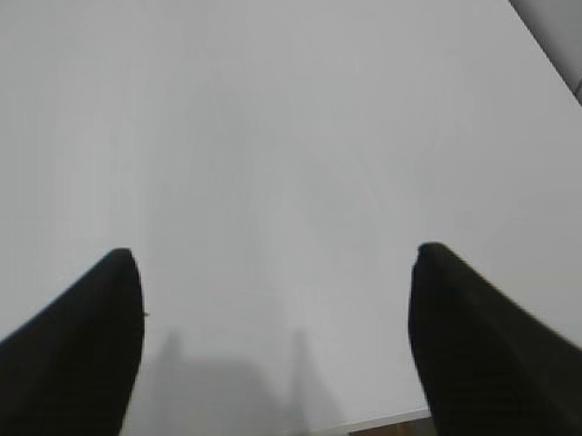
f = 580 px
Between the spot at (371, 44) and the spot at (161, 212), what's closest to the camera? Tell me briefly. Closer: the spot at (161, 212)
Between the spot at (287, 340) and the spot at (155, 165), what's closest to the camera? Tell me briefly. Closer: the spot at (287, 340)
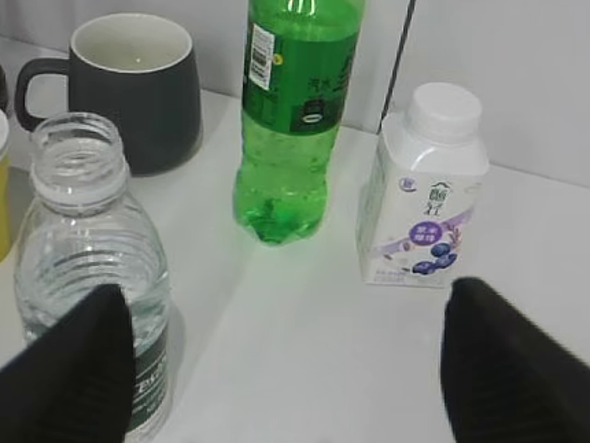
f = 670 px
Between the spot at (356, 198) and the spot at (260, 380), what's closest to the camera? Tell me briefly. Closer: the spot at (260, 380)
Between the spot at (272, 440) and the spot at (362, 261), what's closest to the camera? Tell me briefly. Closer: the spot at (272, 440)
